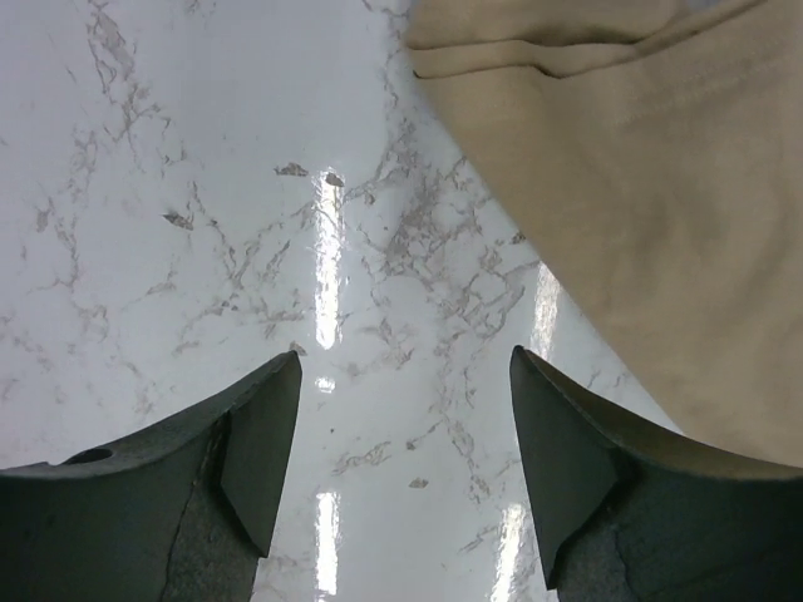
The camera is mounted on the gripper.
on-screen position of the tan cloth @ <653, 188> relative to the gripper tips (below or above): above
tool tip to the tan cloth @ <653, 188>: 14.3 centimeters
